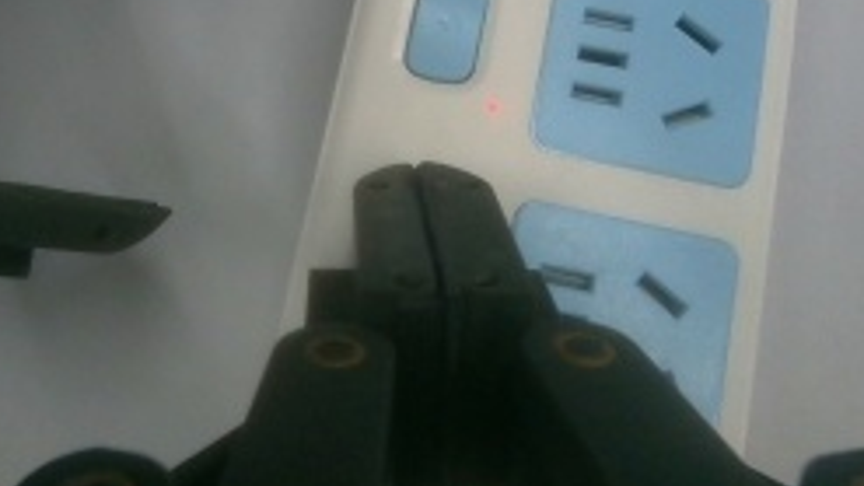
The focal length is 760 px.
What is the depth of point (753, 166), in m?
0.118
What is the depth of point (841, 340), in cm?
14.1
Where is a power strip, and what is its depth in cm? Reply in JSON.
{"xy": [568, 50], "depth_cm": 12.2}
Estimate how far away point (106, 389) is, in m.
0.144
